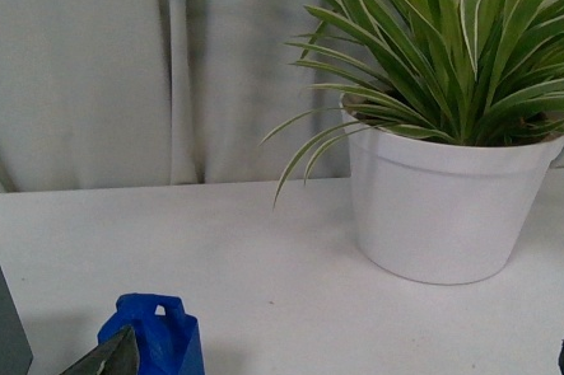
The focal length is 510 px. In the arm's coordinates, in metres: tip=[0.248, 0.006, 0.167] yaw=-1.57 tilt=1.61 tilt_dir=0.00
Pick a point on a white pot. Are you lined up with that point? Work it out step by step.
White pot: at (450, 200)
Spot straight below the gripper: below the picture
Gap right in the picture ≈ 0.101 m
Gap up in the picture ≈ 0.258 m
Picture right, in the arm's axes = (cos(yaw), sin(yaw)) = (cos(-1.57), sin(-1.57)) = (0.001, -1.000)
Picture up, in the arm's axes = (-sin(yaw), cos(yaw)) = (1.000, 0.001)
Move = gap right × picture right + gap up × picture up = 0.101 × (0.001, -1.000) + 0.258 × (1.000, 0.001) = (0.258, -0.101) m
Goal = tip + move = (0.248, 0.006) + (0.258, -0.101) = (0.506, -0.095) m
Distance to move = √(0.258² + (-0.101)²) = 0.277 m
Lined up (within 0.02 m)? 0.277 ≥ 0.02, so no
